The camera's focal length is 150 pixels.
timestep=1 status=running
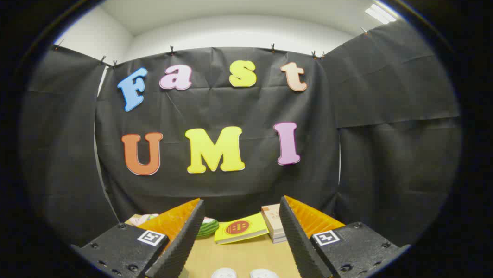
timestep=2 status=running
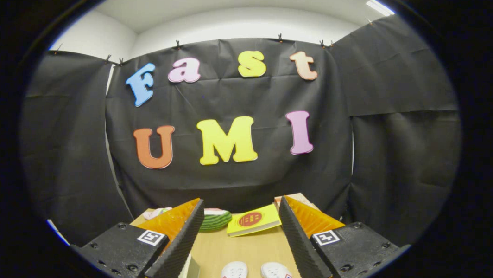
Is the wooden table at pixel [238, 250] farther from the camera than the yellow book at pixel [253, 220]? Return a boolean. false
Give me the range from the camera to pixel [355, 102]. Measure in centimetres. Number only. 84.7
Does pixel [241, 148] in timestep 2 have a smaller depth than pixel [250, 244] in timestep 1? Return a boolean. false
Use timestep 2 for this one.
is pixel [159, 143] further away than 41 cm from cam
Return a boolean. true
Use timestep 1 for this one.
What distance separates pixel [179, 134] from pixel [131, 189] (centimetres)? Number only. 56.8
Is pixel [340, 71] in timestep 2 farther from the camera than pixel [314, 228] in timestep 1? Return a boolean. true
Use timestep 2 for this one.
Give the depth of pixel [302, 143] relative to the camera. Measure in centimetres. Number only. 91.2
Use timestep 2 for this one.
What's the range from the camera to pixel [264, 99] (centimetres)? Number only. 91.1
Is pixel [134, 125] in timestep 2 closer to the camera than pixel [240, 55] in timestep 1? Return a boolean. true
